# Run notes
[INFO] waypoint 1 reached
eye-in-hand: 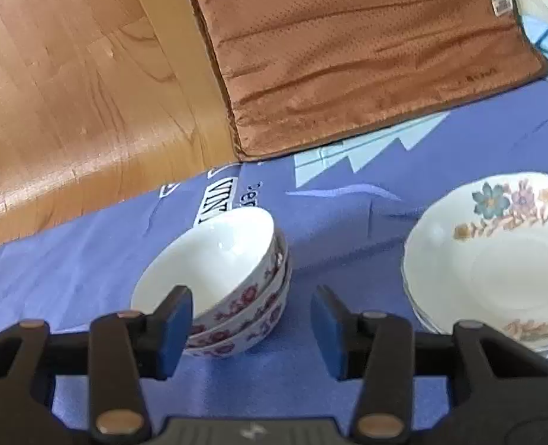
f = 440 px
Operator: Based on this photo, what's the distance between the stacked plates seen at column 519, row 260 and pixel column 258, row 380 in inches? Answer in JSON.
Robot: {"result_in": 5.8}
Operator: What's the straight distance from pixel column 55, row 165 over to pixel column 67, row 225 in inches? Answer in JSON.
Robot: {"result_in": 4.2}
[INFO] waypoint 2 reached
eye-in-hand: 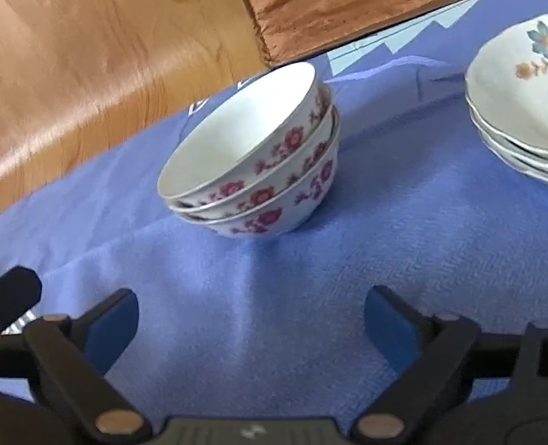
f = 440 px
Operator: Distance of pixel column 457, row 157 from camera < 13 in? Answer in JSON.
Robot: {"result": true}
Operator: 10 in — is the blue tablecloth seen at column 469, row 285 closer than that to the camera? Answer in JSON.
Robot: {"result": true}
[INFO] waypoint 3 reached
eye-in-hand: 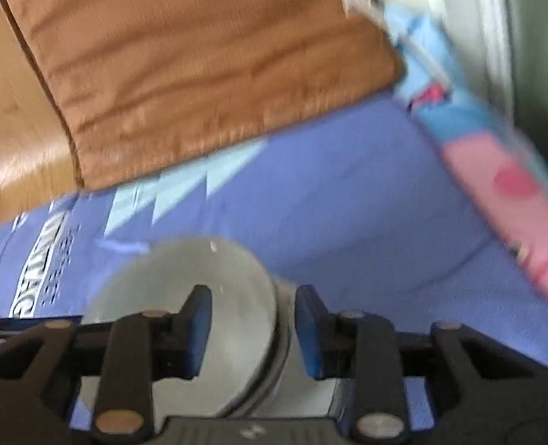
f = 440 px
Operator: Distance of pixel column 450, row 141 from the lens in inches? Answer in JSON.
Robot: {"result_in": 11.5}
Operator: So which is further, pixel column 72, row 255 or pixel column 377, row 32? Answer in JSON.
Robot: {"result": "pixel column 377, row 32"}
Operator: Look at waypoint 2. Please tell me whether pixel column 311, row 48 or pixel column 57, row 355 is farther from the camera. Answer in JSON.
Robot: {"result": "pixel column 311, row 48"}
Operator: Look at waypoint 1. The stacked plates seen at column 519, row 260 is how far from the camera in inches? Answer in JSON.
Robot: {"result_in": 7.8}
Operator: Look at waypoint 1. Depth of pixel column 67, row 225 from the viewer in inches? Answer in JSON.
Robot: {"result_in": 20.1}
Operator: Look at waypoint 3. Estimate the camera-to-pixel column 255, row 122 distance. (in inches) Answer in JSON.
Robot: {"result_in": 15.9}
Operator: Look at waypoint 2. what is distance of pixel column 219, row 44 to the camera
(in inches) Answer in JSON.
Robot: {"result_in": 19.1}
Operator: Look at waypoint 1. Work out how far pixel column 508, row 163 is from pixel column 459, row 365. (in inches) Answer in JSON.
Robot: {"result_in": 10.1}
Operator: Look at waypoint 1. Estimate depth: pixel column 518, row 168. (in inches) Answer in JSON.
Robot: {"result_in": 10.9}
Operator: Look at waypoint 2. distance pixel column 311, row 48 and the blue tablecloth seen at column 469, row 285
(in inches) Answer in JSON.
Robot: {"result_in": 12.9}
